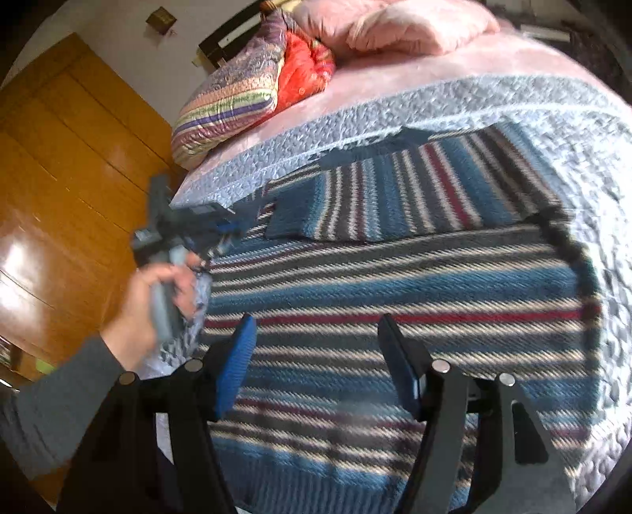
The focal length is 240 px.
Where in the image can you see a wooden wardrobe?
[66,178]

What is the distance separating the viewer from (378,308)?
0.238 m

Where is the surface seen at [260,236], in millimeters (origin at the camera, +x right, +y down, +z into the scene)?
(-91, -39, 387)

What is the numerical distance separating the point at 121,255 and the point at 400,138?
6.652 feet

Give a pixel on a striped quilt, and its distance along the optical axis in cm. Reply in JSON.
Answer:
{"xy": [233, 94], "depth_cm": 58.6}

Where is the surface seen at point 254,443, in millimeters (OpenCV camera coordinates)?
(-75, 219, 226)

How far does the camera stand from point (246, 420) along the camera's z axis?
246 mm

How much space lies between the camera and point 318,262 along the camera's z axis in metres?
0.304

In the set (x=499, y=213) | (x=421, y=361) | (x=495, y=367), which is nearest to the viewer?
(x=421, y=361)

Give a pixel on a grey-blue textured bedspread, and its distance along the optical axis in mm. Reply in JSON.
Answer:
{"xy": [395, 106], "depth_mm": 408}

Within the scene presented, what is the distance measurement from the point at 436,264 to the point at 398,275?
0.137 feet

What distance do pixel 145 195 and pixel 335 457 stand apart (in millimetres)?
2297

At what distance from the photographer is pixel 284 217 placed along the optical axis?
37.7 centimetres

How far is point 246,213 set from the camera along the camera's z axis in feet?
1.473

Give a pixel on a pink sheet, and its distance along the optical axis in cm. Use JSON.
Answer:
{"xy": [375, 75], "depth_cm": 54.3}

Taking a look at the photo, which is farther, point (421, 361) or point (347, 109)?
point (347, 109)

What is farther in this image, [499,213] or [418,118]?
[418,118]

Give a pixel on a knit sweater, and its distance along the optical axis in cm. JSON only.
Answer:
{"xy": [395, 292], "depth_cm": 23.7}

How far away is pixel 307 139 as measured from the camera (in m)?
0.496

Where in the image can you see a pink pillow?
(395, 23)

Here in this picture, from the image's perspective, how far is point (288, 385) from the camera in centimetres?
24.5

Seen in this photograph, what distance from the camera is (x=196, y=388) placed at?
2.47 inches

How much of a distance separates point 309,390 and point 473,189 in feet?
0.949
